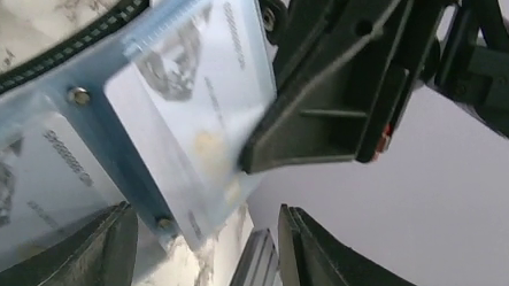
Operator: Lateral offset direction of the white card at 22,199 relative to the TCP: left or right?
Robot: Left.
